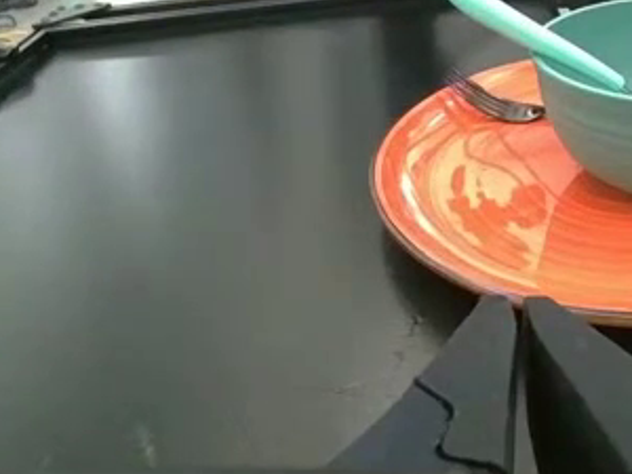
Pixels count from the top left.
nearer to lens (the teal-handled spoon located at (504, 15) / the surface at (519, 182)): the teal-handled spoon located at (504, 15)
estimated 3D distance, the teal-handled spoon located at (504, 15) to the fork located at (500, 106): 4.4 in
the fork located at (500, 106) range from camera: 16.1 in
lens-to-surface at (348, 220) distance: 14.9 in
